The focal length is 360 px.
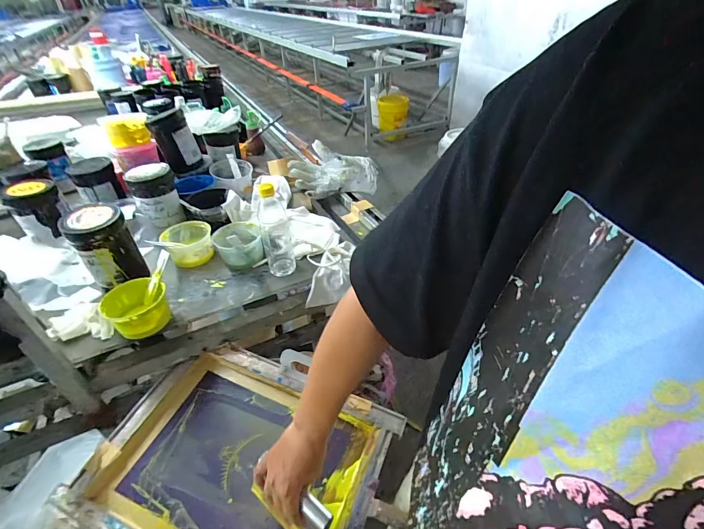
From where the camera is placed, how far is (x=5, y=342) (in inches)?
20.92

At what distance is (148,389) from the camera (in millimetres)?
752

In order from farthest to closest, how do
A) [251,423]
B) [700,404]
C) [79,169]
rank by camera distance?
[79,169]
[251,423]
[700,404]

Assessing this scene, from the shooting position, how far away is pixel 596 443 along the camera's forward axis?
17.8cm

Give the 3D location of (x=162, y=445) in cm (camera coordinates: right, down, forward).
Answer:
(-35.5, 33.8, 67.8)

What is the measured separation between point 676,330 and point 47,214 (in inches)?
46.99

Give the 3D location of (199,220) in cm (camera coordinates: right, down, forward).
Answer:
(-39.2, -11.2, 93.2)

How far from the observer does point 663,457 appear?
158 mm

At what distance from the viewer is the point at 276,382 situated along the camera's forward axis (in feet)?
2.455

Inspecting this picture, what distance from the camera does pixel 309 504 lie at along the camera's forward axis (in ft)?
1.685

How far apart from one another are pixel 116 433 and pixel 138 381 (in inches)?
3.86

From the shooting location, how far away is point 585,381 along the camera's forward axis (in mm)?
177

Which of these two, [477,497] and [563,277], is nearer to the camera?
[563,277]

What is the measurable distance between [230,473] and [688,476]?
0.669 meters

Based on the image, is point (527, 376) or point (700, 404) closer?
point (700, 404)

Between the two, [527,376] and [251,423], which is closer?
[527,376]

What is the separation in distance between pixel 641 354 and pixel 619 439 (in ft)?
0.143

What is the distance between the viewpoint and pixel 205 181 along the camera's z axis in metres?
1.143

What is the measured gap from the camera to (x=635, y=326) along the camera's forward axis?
158 mm

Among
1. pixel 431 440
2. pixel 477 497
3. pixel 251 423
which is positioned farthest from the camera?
pixel 251 423

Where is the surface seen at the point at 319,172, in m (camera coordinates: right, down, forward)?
(-0.100, -0.286, 1.123)

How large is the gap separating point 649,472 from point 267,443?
25.44 inches

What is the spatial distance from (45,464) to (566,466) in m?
1.347
